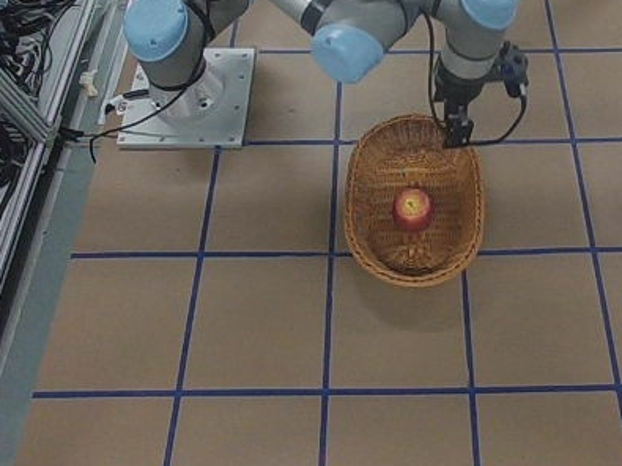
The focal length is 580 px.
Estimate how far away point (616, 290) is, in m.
1.026
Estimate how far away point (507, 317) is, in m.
1.003
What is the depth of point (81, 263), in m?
1.057
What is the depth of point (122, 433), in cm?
91.7
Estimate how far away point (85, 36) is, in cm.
222.6
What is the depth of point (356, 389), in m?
0.948
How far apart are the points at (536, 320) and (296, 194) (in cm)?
49.8
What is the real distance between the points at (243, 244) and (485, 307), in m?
0.455
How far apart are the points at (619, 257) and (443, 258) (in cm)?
32.2
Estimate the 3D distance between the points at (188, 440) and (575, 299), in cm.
68.0
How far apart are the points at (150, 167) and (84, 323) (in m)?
0.313
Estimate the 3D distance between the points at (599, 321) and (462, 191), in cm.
32.9
